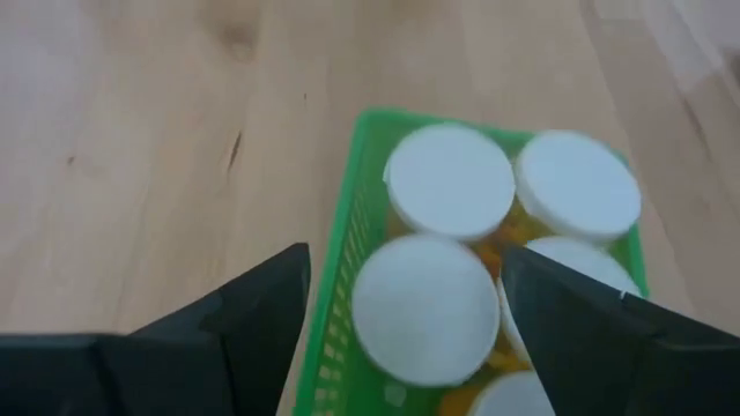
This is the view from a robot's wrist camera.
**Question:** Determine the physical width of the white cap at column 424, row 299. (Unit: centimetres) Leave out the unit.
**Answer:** 4.5

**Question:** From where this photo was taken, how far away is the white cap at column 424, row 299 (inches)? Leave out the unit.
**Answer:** 4.5

